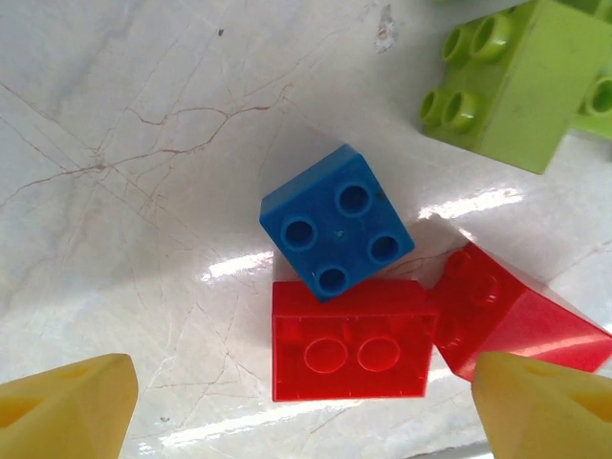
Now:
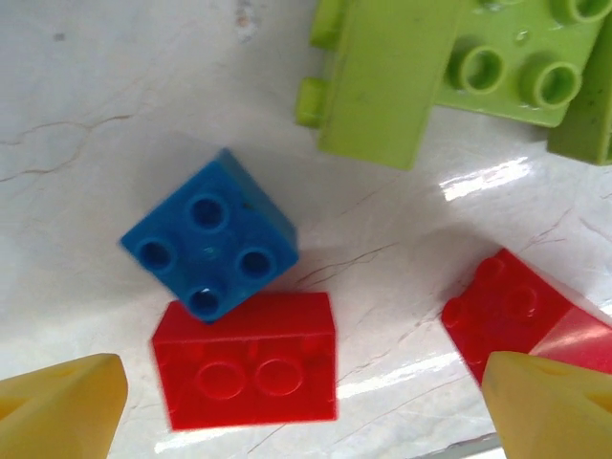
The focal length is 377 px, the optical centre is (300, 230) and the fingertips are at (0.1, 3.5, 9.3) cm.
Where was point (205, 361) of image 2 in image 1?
[315, 336]
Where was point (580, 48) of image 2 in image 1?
out of view
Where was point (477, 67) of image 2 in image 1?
[595, 93]
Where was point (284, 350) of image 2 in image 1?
[386, 329]
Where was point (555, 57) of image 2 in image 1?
out of view
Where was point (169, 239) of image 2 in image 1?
[314, 220]
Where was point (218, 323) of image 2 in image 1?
[331, 302]
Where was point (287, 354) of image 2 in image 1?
[388, 333]
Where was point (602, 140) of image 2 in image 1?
out of view
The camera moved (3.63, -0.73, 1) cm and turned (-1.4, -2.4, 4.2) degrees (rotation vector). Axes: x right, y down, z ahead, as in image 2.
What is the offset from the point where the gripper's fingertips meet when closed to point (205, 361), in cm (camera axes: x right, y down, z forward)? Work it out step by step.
Same point in image 1: (315, 336)
Lens distortion: small
Without the rotation = (315, 336) rotated by (1.4, 2.4, -4.2) degrees = (338, 324)
Disparity in x = 338 - 205 = 133 px
Pixels from centre = 338 - 300 = 38 px
Depth = (focal length · move right - pixels from centre · move ahead) / disparity = (377 · 3.63 - 38 · 1) / 133 = (1368.51 - 38) / 133 = 1330.51 / 133 = 10.0 cm
Right of the camera = (x - centre x) · depth / focal length = (205 - 300) · 10.0 / 377 = -2.5 cm
Down from the camera = (y - centre y) · depth / focal length = (361 - 230) · 10.0 / 377 = 3.5 cm
Offset = (right, down, depth) - fingertips = (-2.5, 3.5, 10.0) - (0.1, 3.5, 9.3) = (-2.6, 0.0, 0.7) cm
Would closing now pinch that exact spot? maybe
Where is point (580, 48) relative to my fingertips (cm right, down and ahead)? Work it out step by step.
Same point in image 1: out of view, so can't triangulate
Estimated depth ≈ 7.5 cm
Right of the camera = (x - centre x) · depth / focal length = (580 - 300) · 7.5 / 377 = 5.6 cm
Down from the camera = (y - centre y) · depth / focal length = (48 - 230) · 7.5 / 377 = -3.6 cm
Offset = (right, down, depth) - fingertips = (5.6, -3.6, 7.5) - (0.1, 3.5, 9.3) = (5.5, -7.1, -1.8) cm
Would closing now pinch that exact spot? no
